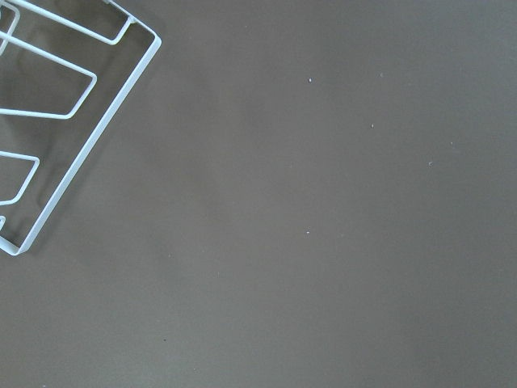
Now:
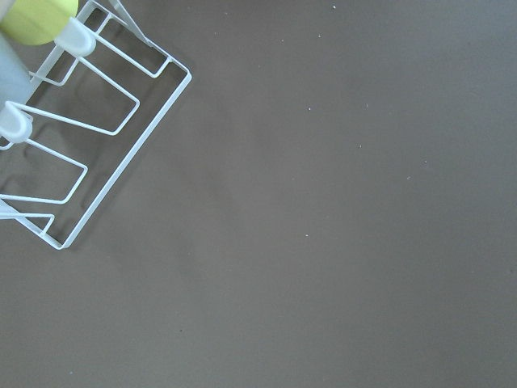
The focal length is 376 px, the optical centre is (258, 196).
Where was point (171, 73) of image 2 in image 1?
[135, 37]
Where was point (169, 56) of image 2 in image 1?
[130, 17]
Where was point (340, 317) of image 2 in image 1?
[344, 325]
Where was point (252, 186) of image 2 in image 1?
[240, 177]
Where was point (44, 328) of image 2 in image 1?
[9, 341]
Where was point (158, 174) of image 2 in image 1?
[127, 164]
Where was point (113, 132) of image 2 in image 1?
[67, 116]
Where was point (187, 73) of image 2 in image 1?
[155, 38]
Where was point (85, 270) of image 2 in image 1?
[48, 277]
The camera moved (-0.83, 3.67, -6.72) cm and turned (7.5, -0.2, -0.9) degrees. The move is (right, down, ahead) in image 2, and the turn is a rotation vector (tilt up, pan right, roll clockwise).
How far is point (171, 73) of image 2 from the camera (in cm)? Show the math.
Same point in image 1: (135, 37)
Lens distortion: small
With the camera's turn undone = (135, 37) rotated by (-7.5, 0.2, 0.9) degrees = (144, 91)
Parallax in x = 144 - 171 = -27 px
Pixels from centre = 144 - 258 = -114 px
Depth = (focal length * move right - pixels from centre * move ahead) / parallax = (376 * (-0.83) - (-114) * (-6.72)) / (-27) = (-312.08 - 766.08) / (-27) = -1078.16 / (-27) = 39.9 cm
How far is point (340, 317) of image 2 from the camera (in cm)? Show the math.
Same point in image 1: (344, 325)
Lens distortion: small
With the camera's turn undone = (344, 325) rotated by (-7.5, 0.2, 0.9) degrees = (348, 385)
Parallax in y = 385 - 317 = 68 px
Pixels from centre = 385 - 196 = 189 px
Depth = (focal length * move down - pixels from centre * move ahead) / parallax = (376 * 3.67 - 189 * (-6.72)) / 68 = (1379.92 - (-1270.08)) / 68 = 2650 / 68 = 39.0 cm
